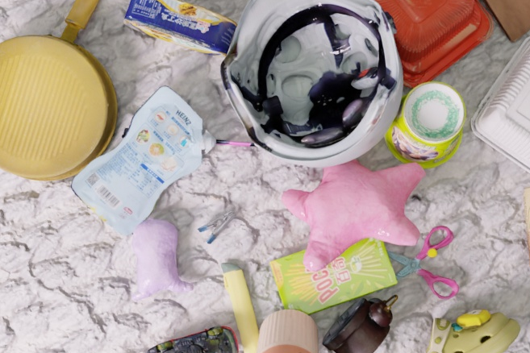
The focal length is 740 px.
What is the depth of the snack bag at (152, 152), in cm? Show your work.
Edges: (194, 110), (96, 214)
Physical span ≈ 19.3 cm
Span in pixels = √((194 − 96)² + (214 − 110)²) = 143 px
Distance = focal length × physical span ÷ span in pixels = 740 × 19.3 ÷ 143 = 99.9 cm
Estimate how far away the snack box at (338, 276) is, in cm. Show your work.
Edges: (278, 291), (388, 254)
Physical span ≈ 15.8 cm
Span in pixels = √((388 − 278)² + (291 − 254)²) = 116 px
Distance = focal length × physical span ÷ span in pixels = 740 × 15.8 ÷ 116 = 100.8 cm
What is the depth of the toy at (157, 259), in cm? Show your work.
Edges: (149, 219), (148, 296)
Physical span ≈ 10.5 cm
Span in pixels = √((149 − 148)² + (296 − 219)²) = 77 px
Distance = focal length × physical span ÷ span in pixels = 740 × 10.5 ÷ 77 = 100.9 cm
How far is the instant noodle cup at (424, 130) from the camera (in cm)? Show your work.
Edges: (426, 82), (426, 168)
Physical span ≈ 11.5 cm
Span in pixels = 168 − 82 = 86 px
Distance = focal length × physical span ÷ span in pixels = 740 × 11.5 ÷ 86 = 99.0 cm
